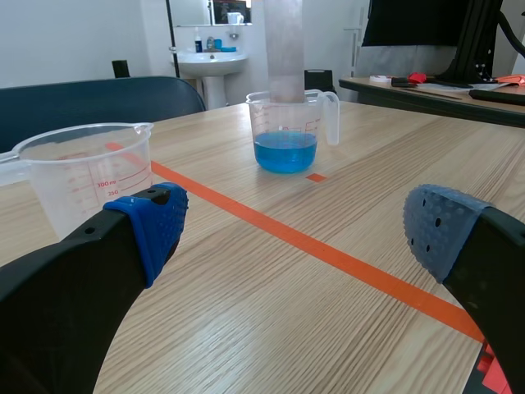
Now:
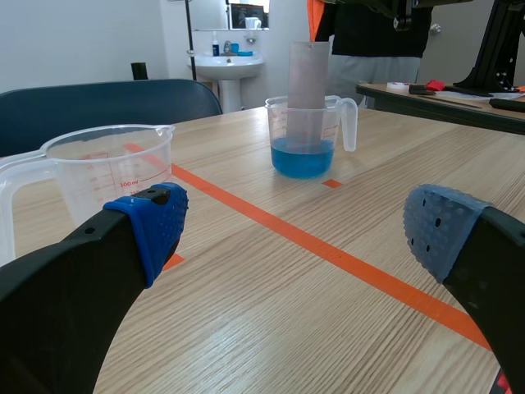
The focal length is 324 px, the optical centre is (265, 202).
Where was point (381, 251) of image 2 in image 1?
[364, 243]
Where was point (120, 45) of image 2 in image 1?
[100, 42]
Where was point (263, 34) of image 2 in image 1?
[246, 29]
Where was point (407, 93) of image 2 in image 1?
[389, 86]
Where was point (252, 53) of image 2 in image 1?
[235, 49]
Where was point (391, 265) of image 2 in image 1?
[374, 257]
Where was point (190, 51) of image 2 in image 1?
[172, 47]
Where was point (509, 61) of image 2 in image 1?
[488, 52]
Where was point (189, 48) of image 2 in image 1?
[171, 45]
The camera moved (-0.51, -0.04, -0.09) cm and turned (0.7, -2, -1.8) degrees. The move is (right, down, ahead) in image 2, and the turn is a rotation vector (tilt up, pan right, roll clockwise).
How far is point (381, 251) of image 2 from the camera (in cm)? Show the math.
Same point in image 1: (364, 243)
Lens distortion: small
With the camera's turn undone = (364, 243) rotated by (-0.7, 2, 1.8) degrees = (375, 251)
Parallax in x = 375 - 381 = -6 px, too small to triangulate
Depth by eye ≈ 26.3 cm
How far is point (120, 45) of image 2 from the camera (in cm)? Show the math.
Same point in image 1: (100, 42)
Lens distortion: small
With the camera's turn undone = (100, 42) rotated by (-0.7, 2, 1.8) degrees = (120, 45)
Parallax in x = 120 - 120 = 0 px, too small to triangulate
Depth by eye ≈ 204.7 cm
